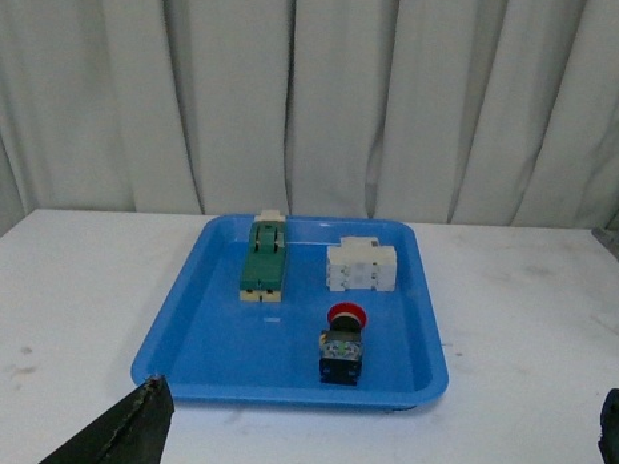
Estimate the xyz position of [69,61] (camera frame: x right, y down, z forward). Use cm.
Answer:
(-28.5, -20.2, 65.7)

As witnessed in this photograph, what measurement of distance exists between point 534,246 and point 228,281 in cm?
39.7

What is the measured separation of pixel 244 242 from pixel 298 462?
1.133 ft

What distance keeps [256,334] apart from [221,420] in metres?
0.113

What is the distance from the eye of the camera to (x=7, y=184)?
72.0 cm

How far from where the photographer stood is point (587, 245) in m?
0.691

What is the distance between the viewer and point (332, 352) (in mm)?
449

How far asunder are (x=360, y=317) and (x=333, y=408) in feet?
0.322

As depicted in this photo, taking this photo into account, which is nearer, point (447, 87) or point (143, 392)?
point (143, 392)

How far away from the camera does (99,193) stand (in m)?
0.744

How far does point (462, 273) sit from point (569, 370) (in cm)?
17.9

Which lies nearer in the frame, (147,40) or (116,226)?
(147,40)

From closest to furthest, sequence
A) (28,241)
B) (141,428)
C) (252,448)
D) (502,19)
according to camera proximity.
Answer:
(141,428), (252,448), (502,19), (28,241)

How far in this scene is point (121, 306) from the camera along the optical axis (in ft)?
1.852

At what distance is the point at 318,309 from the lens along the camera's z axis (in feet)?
1.837

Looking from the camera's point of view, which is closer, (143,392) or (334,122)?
(143,392)

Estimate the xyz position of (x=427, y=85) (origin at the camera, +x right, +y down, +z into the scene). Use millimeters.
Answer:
(139, -170, 629)

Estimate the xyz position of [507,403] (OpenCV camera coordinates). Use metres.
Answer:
(0.171, 0.147, 0.440)

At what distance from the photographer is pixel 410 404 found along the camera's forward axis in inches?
15.77

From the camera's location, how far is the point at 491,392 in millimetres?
451

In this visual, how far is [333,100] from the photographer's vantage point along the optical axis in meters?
0.646

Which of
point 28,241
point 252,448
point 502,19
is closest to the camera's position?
point 252,448

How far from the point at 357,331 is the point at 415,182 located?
0.282 m
